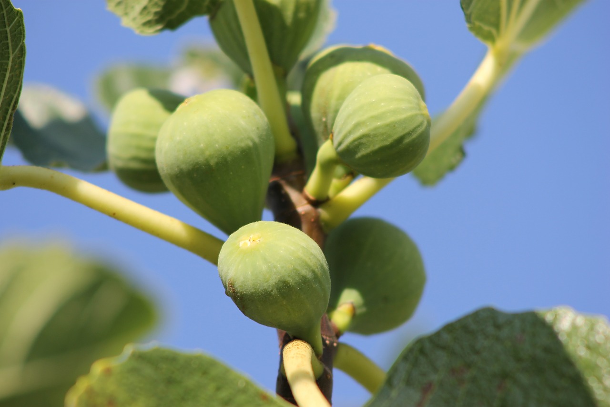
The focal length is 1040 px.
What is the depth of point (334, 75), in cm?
34.5
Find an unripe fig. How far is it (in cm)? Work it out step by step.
Location: (218, 156)
Endpoints: (205, 93), (234, 230)
Span in pixels = √((234 − 205)² + (230 − 93)²) = 140 px
Actual span ≈ 4.3 cm
Distance from the camera = focal length × actual span / span in pixels = 1040 × 4.3 / 140 = 31.9 cm
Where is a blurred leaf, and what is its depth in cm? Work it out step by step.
Location: (56, 131)
Endpoints: (19, 102), (104, 165)
Span in pixels = √((104 − 19)² + (165 − 102)²) = 106 px
Actual span ≈ 4.7 cm
Distance from the camera = focal length × actual span / span in pixels = 1040 × 4.7 / 106 = 46.1 cm
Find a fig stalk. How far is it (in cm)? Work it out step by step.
Location: (322, 173)
Endpoints: (314, 200), (331, 140)
Span in pixels = √((331 − 314)² + (200 − 140)²) = 62 px
Actual span ≈ 2.0 cm
Distance from the camera = focal length × actual span / span in pixels = 1040 × 2.0 / 62 = 33.5 cm
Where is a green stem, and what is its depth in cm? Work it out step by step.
Location: (436, 139)
Endpoints: (324, 224), (511, 61)
Span in pixels = √((511 − 324)² + (224 − 61)²) = 248 px
Actual span ≈ 8.5 cm
Distance from the camera = focal length × actual span / span in pixels = 1040 × 8.5 / 248 = 35.6 cm
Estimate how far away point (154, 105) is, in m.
0.376
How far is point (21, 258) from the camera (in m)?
0.402
